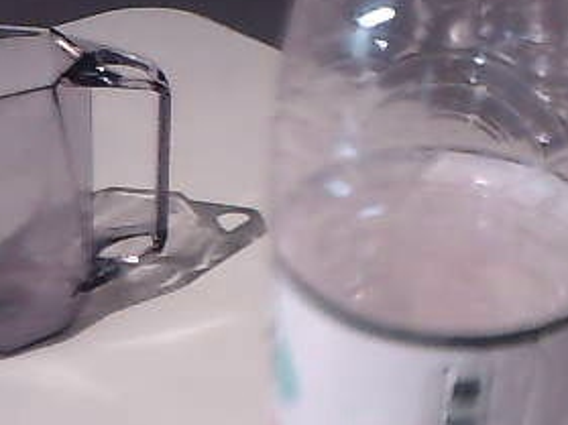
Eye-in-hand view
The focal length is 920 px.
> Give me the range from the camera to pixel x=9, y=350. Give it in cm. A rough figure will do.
Pixel x=9, y=350 sits about 34 centimeters away.
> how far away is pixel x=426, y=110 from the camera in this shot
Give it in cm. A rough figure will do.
The camera is 14 centimeters from pixel x=426, y=110.
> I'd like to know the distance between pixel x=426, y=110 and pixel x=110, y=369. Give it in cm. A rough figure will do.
roughly 22 centimeters
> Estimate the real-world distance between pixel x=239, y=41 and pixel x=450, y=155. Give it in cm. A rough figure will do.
Best guess: 52 centimeters.
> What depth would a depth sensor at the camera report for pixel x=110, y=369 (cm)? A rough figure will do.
Maybe 34 centimeters.
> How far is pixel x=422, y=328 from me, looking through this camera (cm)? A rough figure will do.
Around 15 centimeters.
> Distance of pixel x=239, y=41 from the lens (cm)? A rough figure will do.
Maybe 65 centimeters.
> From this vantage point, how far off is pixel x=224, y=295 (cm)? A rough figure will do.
It's about 38 centimeters away.
